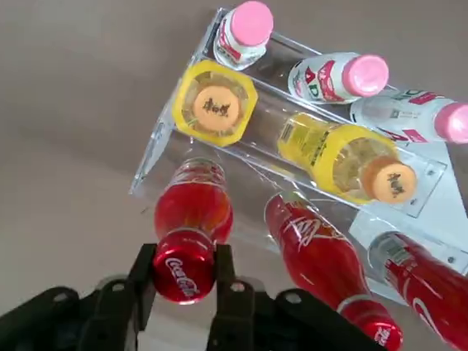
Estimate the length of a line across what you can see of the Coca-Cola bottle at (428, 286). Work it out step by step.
True size ≈ 4.8 cm
Opposite edges: (409, 306), (449, 267)
Size in pixels = √((449 − 409)² + (306 − 267)²) = 56 px
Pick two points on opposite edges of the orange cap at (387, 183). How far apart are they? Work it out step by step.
True size ≈ 2.9 cm
Opposite edges: (382, 200), (396, 159)
Size in pixels = √((396 − 382)² + (200 − 159)²) = 43 px
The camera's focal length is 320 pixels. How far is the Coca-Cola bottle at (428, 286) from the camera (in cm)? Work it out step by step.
Depth = focal length × true size / size in pixels = 320 × 4.8 / 56 = 27.4 cm
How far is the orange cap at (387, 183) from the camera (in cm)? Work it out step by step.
Depth = focal length × true size / size in pixels = 320 × 2.9 / 43 = 21.6 cm
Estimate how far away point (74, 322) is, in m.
0.099
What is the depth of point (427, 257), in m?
0.294
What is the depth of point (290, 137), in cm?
37.3
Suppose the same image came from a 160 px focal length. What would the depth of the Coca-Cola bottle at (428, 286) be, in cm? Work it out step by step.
Depth = focal length × true size / size in pixels = 160 × 4.8 / 56 = 13.7 cm
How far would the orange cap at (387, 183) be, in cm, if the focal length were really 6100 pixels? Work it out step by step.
Depth = focal length × true size / size in pixels = 6100 × 2.9 / 43 = 411.4 cm
